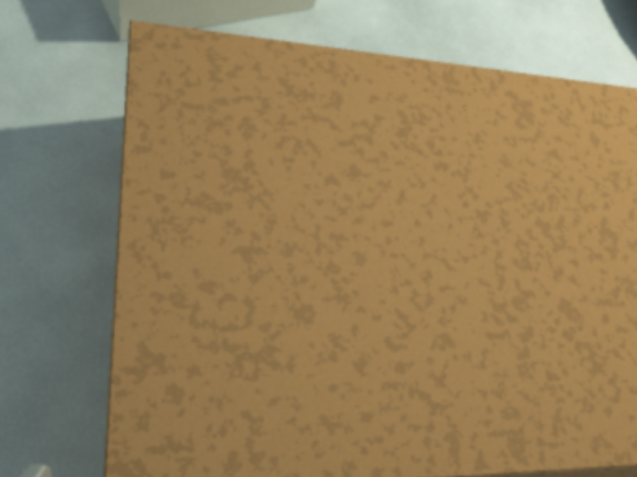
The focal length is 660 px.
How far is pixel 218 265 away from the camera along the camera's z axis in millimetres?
205

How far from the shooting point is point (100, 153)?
27.8 centimetres

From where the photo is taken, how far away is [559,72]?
37.2cm

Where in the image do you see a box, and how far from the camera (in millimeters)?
(395, 284), 217 millimeters

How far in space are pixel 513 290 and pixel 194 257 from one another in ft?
0.360

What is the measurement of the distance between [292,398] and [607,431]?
0.107 m

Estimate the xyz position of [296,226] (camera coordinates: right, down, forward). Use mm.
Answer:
(-7, -4, 218)

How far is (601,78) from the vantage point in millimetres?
379

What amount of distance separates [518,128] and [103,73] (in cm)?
18.0

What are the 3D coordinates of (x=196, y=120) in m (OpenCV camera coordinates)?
(-0.041, -0.040, 0.228)

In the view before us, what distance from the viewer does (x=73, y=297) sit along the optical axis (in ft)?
0.812

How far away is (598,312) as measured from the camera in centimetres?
23.2

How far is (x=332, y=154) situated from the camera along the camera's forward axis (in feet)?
0.772

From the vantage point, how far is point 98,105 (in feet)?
0.945
